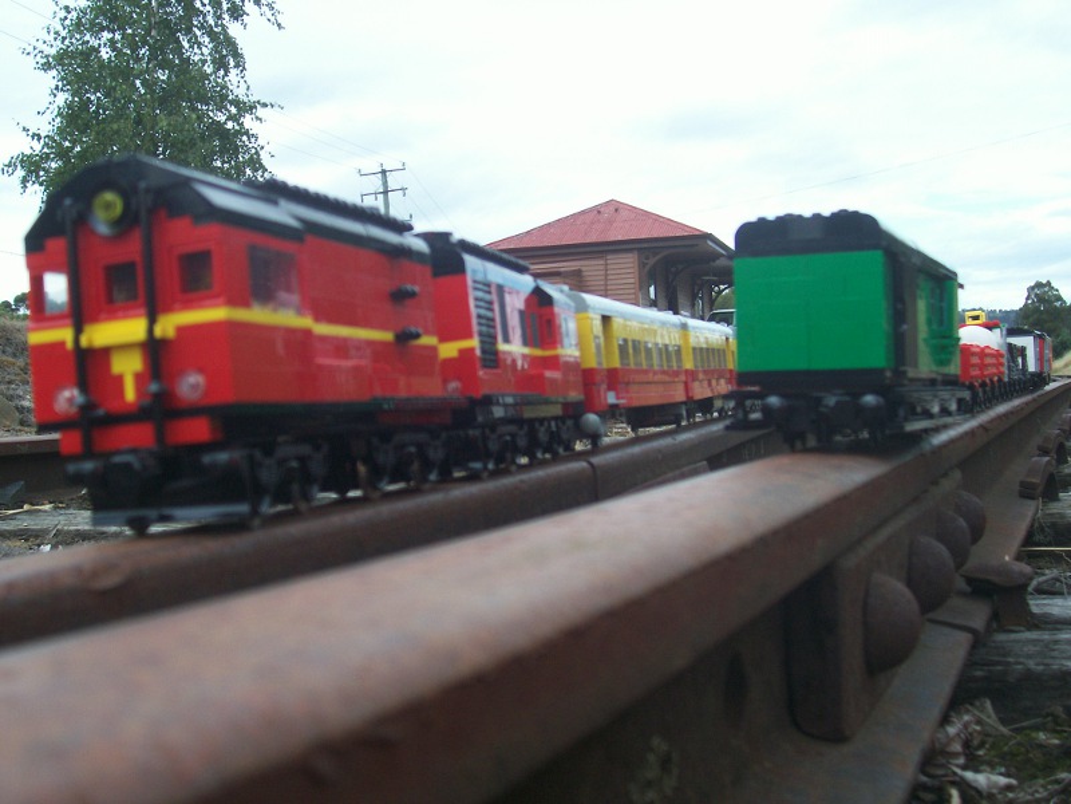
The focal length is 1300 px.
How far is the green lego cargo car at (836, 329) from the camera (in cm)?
62.9
